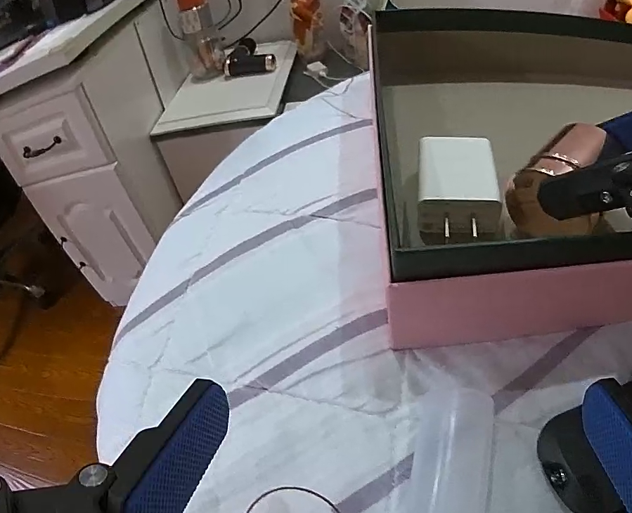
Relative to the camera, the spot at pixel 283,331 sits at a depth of 7.2 in.
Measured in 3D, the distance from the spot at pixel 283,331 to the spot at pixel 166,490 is 4.2 in.
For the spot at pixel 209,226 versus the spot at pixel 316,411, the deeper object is the spot at pixel 209,226.
